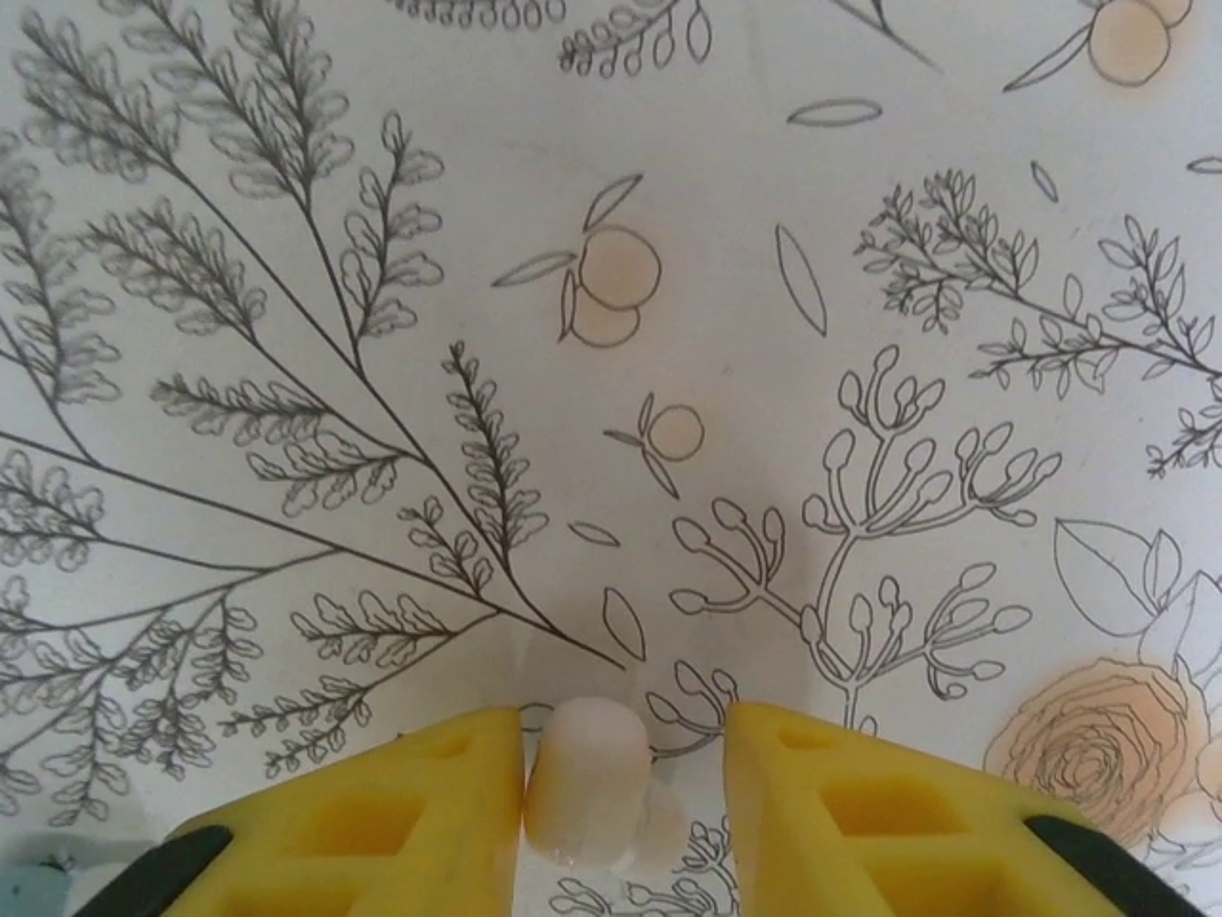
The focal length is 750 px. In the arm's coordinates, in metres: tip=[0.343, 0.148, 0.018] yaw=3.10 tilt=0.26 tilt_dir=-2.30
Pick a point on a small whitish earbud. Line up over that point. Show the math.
Small whitish earbud: at (589, 780)
Where the gripper would land: (626, 742)
Gap right in the image ≈ -0.005 m
Gap up in the image ≈ -0.002 m
Image right, in the arm's axes = (cos(yaw), sin(yaw)) = (cos(3.10), sin(3.10)) = (-0.999, 0.042)
Image up, in the arm's axes = (-sin(yaw), cos(yaw)) = (-0.042, -0.999)
Move = gap right × image right + gap up × image up = -0.005 × (-0.999, 0.042) + (-0.002) × (-0.042, -0.999) = (0.005, 0.002) m
Target = tip + move = (0.343, 0.148) + (0.005, 0.002) = (0.348, 0.150) m
Length of the move = √(0.005² + 0.002²) = 0.005 m
Lined up already (within 0.02 m)? 0.005 < 0.02, so yes
